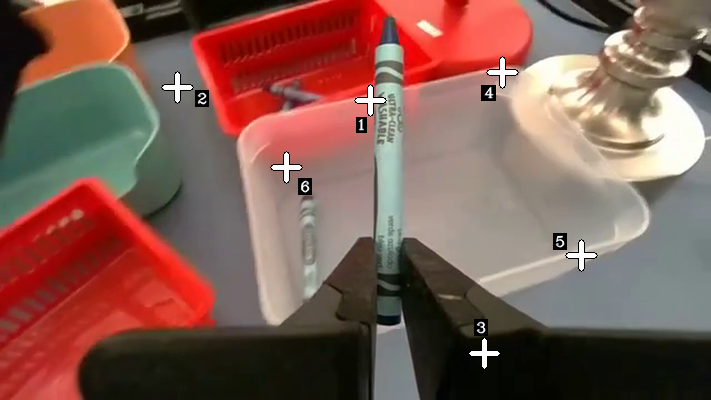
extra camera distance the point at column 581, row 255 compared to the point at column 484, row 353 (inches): 4
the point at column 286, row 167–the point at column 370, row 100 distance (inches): 3
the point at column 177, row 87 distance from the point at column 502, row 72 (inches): 11
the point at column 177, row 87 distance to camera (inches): 13
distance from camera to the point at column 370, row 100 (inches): 9
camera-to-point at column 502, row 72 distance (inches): 9
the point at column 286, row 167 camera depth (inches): 10
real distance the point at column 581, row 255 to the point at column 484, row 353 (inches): 5
